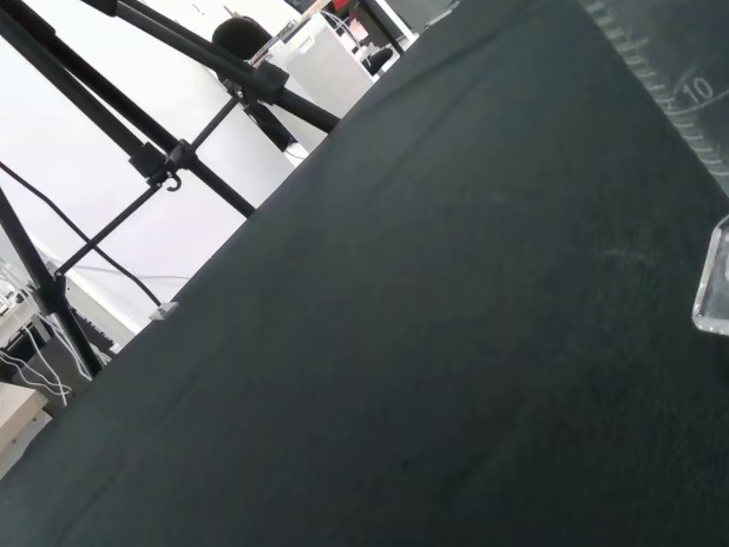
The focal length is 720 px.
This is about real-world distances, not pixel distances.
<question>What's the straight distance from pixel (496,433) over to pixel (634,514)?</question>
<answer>1.9 in</answer>
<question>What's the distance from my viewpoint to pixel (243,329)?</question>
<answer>15.8 in</answer>
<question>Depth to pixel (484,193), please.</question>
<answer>12.1 in</answer>
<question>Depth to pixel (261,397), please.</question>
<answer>12.1 in</answer>
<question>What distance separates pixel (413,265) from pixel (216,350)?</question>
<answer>6.2 in</answer>
